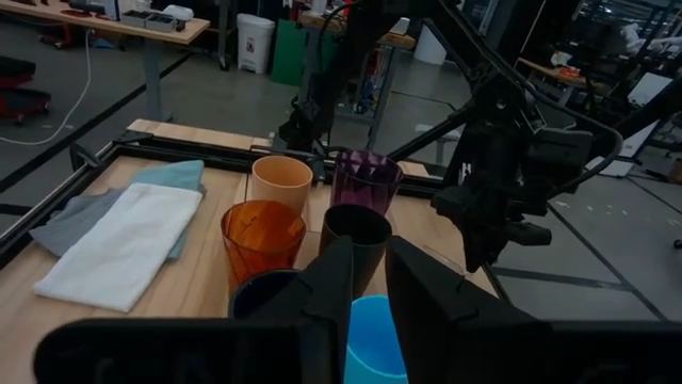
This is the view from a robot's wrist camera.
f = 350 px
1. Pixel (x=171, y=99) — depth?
304.7 centimeters
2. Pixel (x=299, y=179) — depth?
47.2 centimeters
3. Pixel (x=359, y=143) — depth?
306.5 centimeters
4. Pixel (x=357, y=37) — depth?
56.5 centimeters
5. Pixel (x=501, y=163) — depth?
46.8 centimeters
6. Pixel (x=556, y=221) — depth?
276.6 centimeters
